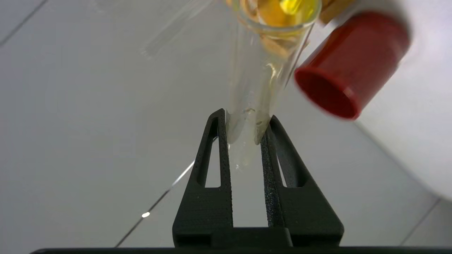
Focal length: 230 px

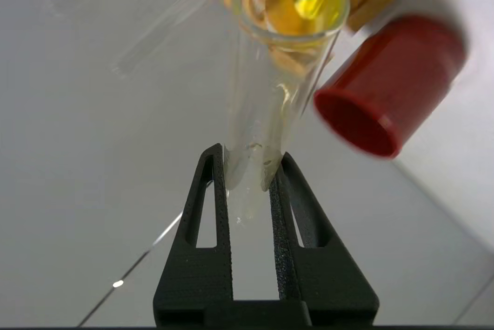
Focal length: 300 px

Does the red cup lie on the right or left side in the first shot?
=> right
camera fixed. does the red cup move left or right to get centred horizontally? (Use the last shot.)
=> left
